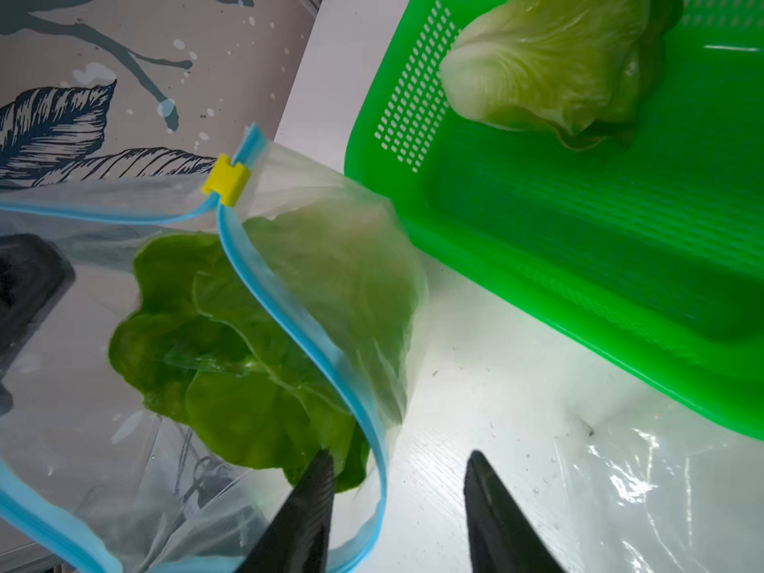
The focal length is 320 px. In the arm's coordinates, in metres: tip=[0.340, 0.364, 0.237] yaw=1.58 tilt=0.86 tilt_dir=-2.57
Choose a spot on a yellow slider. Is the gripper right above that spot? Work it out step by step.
Yellow slider: at (227, 179)
Going straight down, the gripper lands at: (533, 400)
Offset right in the picture ≈ -0.042 m
Offset up in the picture ≈ 0.082 m
Picture right, in the arm's axes = (cos(yaw), sin(yaw)) = (cos(1.58), sin(1.58)) = (-0.009, 1.000)
Picture up, in the arm's axes = (-sin(yaw), cos(yaw)) = (-1.000, -0.009)
Move = offset right · picture right + offset up · picture up = -0.042 · (-0.009, 1.000) + 0.082 · (-1.000, -0.009) = (-0.082, -0.043) m
Target = tip + move = (0.340, 0.364) + (-0.082, -0.043) = (0.258, 0.321) m
Distance to move = √((-0.082)² + (-0.043)²) = 0.093 m
Lined up (within 0.02 m)? 0.093 ≥ 0.02, so no
